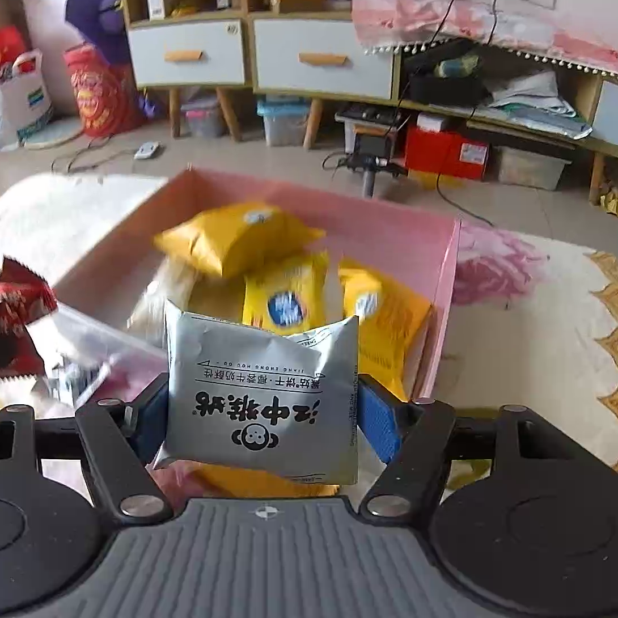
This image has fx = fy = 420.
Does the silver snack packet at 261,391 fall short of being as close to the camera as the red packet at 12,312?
no
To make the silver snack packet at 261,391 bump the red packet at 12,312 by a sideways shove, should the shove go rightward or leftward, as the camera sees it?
leftward
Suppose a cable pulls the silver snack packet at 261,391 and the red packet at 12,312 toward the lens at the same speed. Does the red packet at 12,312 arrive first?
no
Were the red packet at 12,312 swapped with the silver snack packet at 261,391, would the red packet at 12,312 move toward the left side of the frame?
no
